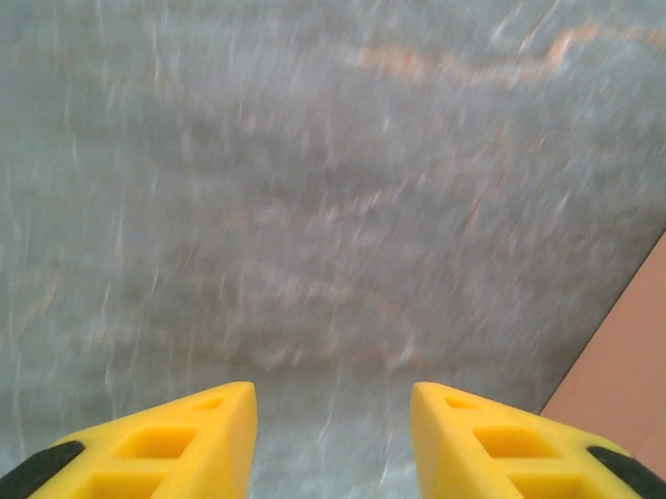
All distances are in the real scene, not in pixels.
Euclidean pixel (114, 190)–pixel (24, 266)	0.029 metres
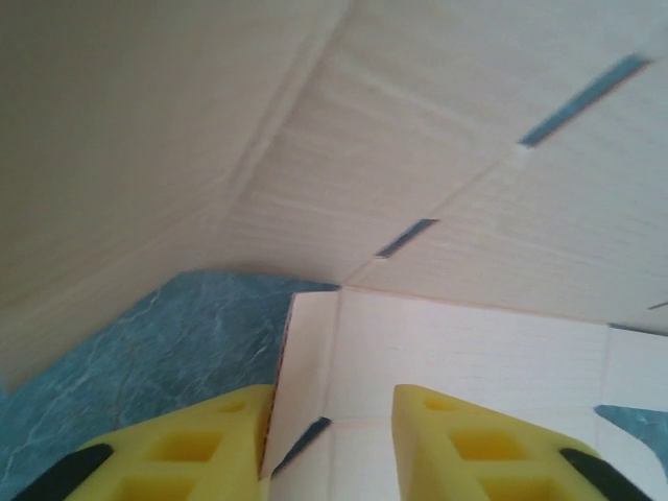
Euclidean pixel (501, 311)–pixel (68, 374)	0.155 metres
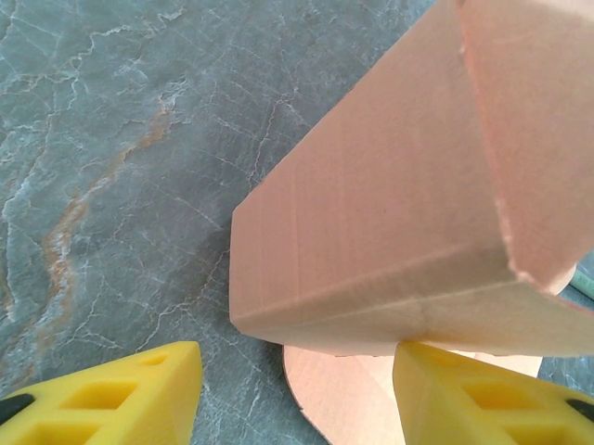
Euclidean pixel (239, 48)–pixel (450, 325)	0.169 metres
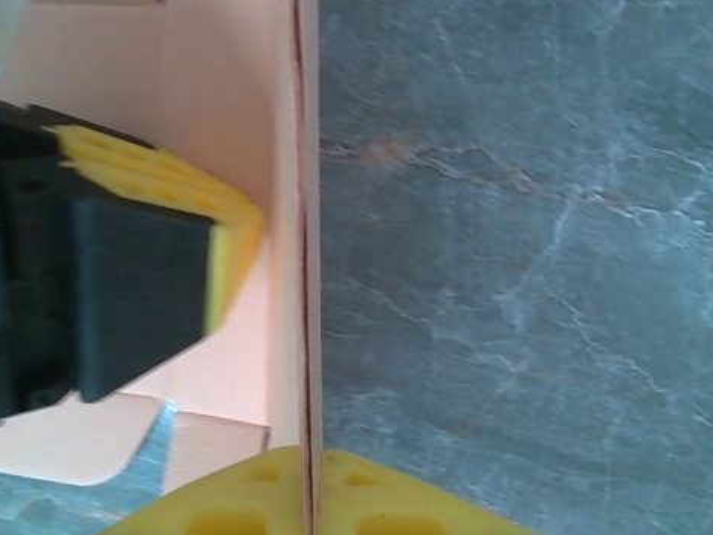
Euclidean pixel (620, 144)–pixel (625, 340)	0.064 metres
